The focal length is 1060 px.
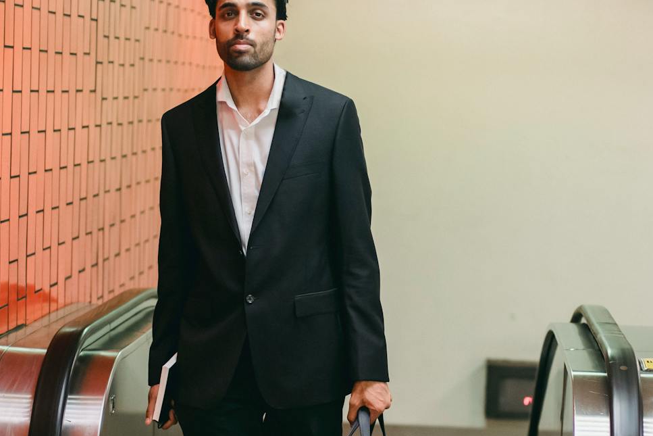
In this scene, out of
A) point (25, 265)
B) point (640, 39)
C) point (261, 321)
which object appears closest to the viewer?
point (261, 321)

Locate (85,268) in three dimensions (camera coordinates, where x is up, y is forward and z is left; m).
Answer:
(-0.17, 3.73, 0.82)

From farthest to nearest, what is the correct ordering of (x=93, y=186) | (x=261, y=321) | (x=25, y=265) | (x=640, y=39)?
(x=640, y=39) → (x=93, y=186) → (x=25, y=265) → (x=261, y=321)

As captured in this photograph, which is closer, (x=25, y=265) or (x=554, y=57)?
(x=25, y=265)

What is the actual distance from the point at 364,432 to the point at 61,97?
156cm

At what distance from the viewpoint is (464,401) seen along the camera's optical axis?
6.50 meters

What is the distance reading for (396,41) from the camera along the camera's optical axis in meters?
6.42

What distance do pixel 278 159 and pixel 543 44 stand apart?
4.09 metres

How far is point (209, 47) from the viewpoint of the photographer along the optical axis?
5738mm

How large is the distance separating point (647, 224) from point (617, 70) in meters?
0.94

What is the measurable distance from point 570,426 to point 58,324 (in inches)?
61.3

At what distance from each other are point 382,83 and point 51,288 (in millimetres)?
3427

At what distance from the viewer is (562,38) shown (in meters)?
6.28

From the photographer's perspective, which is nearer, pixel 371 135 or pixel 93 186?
pixel 93 186

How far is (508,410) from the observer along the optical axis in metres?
6.33

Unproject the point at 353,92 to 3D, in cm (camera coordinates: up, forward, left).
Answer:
(75, 650, -17)

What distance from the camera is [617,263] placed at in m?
6.32

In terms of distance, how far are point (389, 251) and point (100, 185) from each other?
2930mm

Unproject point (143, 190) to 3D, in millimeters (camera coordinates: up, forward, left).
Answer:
(110, 4478, 747)

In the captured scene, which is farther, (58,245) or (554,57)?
(554,57)

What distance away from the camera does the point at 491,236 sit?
6416 mm

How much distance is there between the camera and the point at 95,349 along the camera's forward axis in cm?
303

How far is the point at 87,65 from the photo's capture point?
367 centimetres
